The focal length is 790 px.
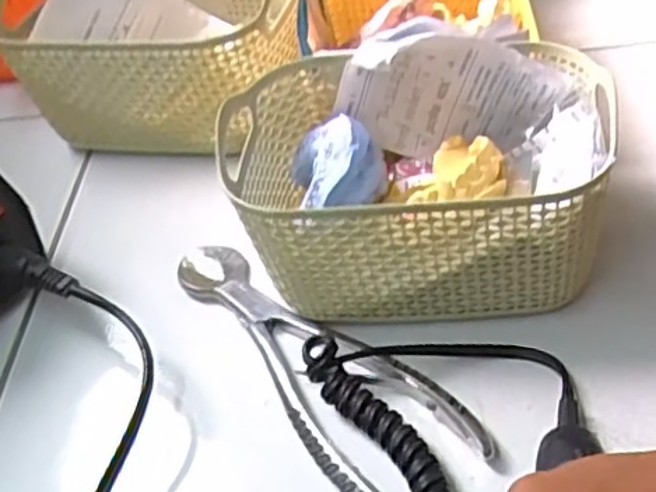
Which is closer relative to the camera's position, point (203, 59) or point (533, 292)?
point (533, 292)

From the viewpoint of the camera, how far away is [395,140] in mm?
420

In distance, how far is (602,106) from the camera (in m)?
0.348

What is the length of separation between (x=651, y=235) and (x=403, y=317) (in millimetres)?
135

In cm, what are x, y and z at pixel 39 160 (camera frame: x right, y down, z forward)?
(-17.8, -5.4, 53.6)

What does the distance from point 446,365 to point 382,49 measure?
14.8 cm

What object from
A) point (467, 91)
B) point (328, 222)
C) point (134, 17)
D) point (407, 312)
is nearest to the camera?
point (328, 222)

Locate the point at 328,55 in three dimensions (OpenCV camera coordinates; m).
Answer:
(0.002, -0.095, 0.402)

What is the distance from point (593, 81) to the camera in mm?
353

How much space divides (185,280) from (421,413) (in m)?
0.145

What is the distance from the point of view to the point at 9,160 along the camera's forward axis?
544 mm

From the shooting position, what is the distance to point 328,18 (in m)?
0.514

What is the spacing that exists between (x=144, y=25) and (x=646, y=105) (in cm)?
30.7

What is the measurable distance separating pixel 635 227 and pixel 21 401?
0.306m

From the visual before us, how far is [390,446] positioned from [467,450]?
3.2 cm

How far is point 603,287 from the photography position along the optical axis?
0.365 meters

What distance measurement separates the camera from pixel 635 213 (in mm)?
394

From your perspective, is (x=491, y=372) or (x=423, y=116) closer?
(x=491, y=372)

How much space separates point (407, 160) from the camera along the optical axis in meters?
0.422

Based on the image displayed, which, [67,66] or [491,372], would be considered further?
[67,66]

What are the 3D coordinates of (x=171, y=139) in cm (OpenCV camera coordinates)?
(-9.0, -6.3, 49.1)

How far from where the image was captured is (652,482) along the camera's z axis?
0.217m

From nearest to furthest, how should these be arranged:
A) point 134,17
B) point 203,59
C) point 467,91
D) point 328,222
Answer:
1. point 328,222
2. point 467,91
3. point 203,59
4. point 134,17
